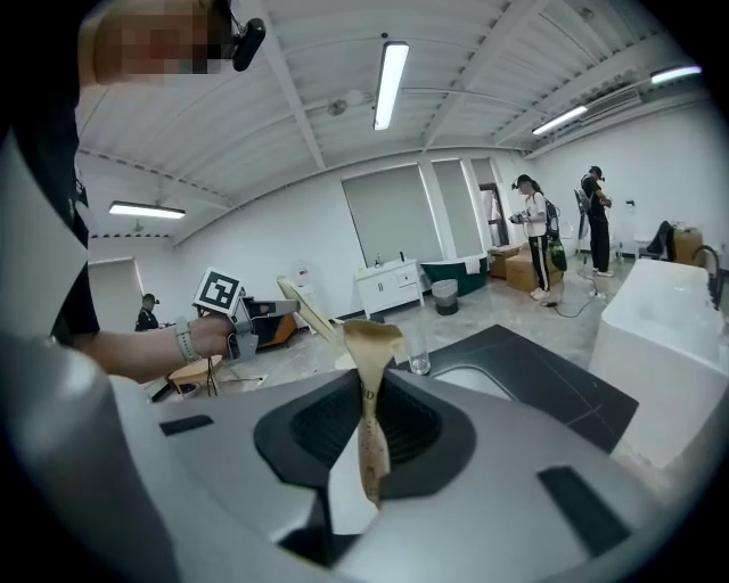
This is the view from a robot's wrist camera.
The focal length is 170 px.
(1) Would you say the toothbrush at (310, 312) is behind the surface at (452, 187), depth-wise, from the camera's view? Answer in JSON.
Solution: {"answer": false}
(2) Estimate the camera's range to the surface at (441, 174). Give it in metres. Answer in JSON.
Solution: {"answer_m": 2.952}
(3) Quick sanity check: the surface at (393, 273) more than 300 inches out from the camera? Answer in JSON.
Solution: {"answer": false}
